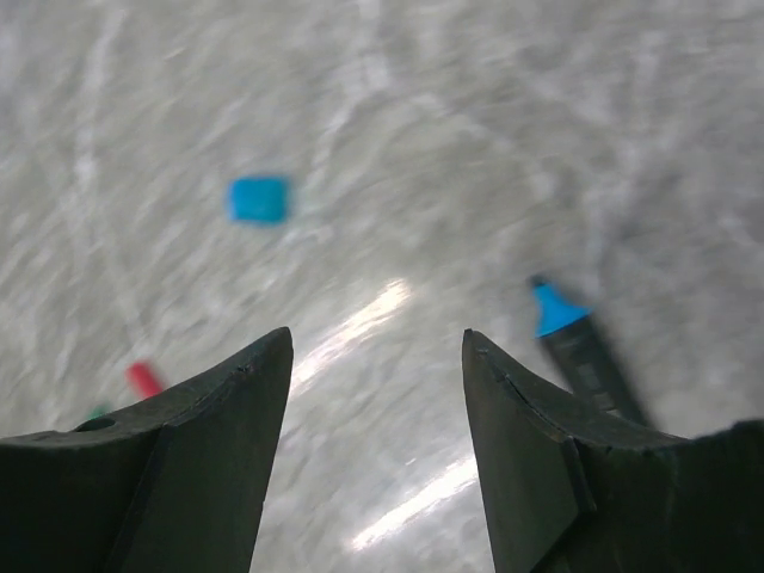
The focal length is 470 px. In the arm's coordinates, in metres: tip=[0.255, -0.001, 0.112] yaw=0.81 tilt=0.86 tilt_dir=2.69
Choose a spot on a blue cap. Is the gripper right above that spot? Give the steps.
Blue cap: at (258, 199)
Going straight down, the gripper lands at: (449, 306)
Offset right in the picture ≈ -0.106 m
Offset up in the picture ≈ 0.058 m
Picture right, in the arm's axes = (cos(yaw), sin(yaw)) = (cos(0.81), sin(0.81)) = (0.689, 0.724)
Picture up, in the arm's axes = (-sin(yaw), cos(yaw)) = (-0.724, 0.689)
Move = offset right × picture right + offset up × picture up = -0.106 × (0.689, 0.724) + 0.058 × (-0.724, 0.689) = (-0.115, -0.037) m
Target = tip + move = (0.255, -0.001) + (-0.115, -0.037) = (0.140, -0.038) m
Distance to move = √((-0.115)² + (-0.037)²) = 0.121 m
Lined up (within 0.02 m)? 0.121 ≥ 0.02, so no
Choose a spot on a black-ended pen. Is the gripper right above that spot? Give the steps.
Black-ended pen: at (568, 334)
Going straight down, the gripper lands at: (449, 306)
Offset right in the picture ≈ 0.059 m
Offset up in the picture ≈ -0.010 m
Picture right, in the arm's axes = (cos(yaw), sin(yaw)) = (cos(0.81), sin(0.81)) = (0.689, 0.724)
Picture up, in the arm's axes = (-sin(yaw), cos(yaw)) = (-0.724, 0.689)
Move = offset right × picture right + offset up × picture up = 0.059 × (0.689, 0.724) + (-0.010) × (-0.724, 0.689) = (0.048, 0.036) m
Target = tip + move = (0.255, -0.001) + (0.048, 0.036) = (0.303, 0.035) m
Distance to move = √(0.048² + 0.036²) = 0.060 m
Lined up (within 0.02 m)? 0.060 ≥ 0.02, so no
